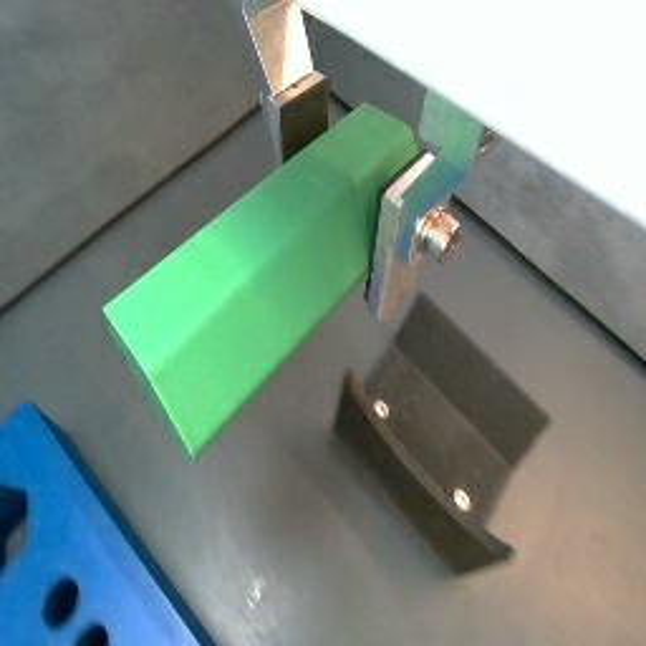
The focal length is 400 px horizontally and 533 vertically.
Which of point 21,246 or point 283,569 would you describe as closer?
point 283,569

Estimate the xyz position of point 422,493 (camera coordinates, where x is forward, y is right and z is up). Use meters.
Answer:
(0.249, 0.068, -0.080)

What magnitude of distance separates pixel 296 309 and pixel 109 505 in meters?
0.206

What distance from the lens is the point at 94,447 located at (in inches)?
11.61

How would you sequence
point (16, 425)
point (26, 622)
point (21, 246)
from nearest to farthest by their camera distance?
point (26, 622) → point (16, 425) → point (21, 246)

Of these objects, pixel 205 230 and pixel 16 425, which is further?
pixel 16 425

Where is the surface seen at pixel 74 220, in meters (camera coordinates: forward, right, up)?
(0.351, -0.216, 0.071)

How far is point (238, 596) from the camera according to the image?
0.864 feet

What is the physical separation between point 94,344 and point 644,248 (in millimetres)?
473

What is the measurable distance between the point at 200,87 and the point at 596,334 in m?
0.423

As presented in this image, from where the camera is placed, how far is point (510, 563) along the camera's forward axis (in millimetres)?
282

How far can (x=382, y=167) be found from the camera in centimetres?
13.6

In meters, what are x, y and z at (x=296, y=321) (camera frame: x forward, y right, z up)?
(0.123, -0.006, 0.001)

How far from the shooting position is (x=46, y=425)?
25.0 cm

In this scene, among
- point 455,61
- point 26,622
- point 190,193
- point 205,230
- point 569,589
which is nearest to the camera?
point 455,61

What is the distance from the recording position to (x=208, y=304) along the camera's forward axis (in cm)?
10.3

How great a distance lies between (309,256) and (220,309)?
0.103 ft

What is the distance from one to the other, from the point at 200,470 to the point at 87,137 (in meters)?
0.245

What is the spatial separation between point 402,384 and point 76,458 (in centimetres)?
24.2

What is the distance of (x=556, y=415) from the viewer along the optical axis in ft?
1.078

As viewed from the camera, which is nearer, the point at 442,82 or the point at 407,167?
the point at 442,82

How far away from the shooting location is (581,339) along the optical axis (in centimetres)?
35.9

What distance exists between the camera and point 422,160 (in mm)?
120
